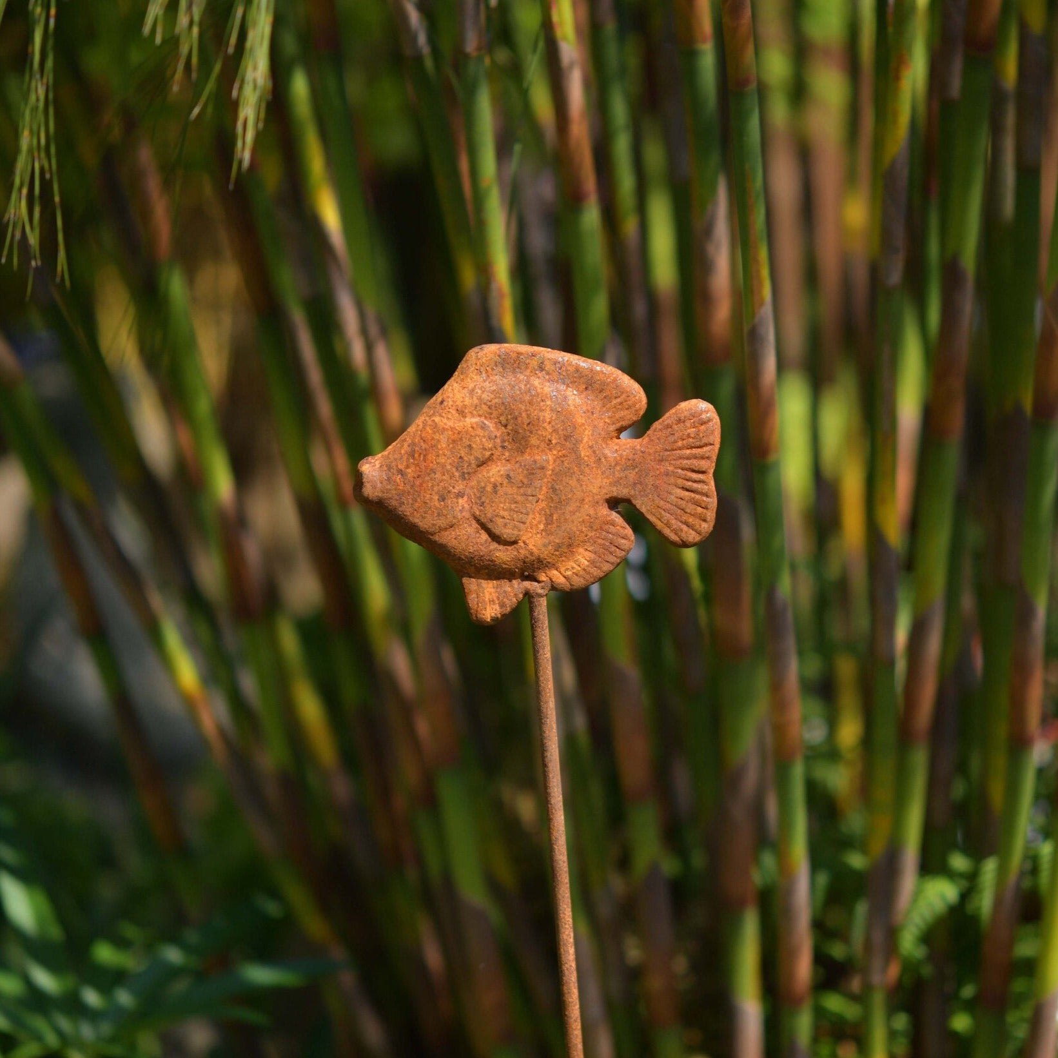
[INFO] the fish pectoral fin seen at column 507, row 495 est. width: 2.0 cm
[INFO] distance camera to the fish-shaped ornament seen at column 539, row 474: 49.1 cm
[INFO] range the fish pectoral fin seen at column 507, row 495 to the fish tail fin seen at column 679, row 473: 5.3 cm
